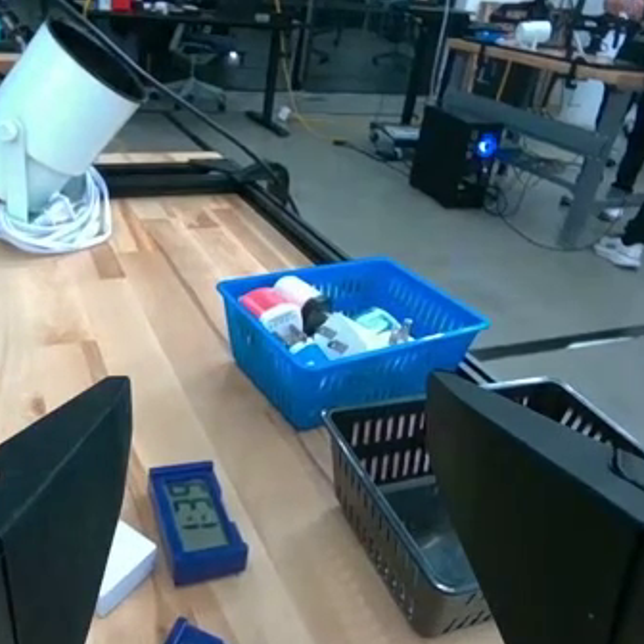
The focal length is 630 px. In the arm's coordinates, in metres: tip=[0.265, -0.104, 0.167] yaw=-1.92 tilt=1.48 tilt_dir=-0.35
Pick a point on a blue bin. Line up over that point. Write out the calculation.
Blue bin: pixel (365, 284)
Spot straight below the gripper: below the picture
Gap right in the picture ≈ 0.097 m
Gap up in the picture ≈ 0.356 m
Picture right, in the arm's axes = (cos(yaw), sin(yaw)) = (cos(-1.92), sin(-1.92)) = (-0.342, -0.940)
Picture up, in the arm's axes = (-sin(yaw), cos(yaw)) = (0.940, -0.342)
Move = gap right × picture right + gap up × picture up = 0.097 × (-0.342, -0.940) + 0.356 × (0.940, -0.342) = (0.301, -0.213) m
Goal = tip + move = (0.265, -0.104) + (0.301, -0.213) = (0.566, -0.317) m
Length of the move = √(0.301² + (-0.213)²) = 0.369 m
Lined up before the move (within 0.02 m)? 0.369 ≥ 0.02, so no
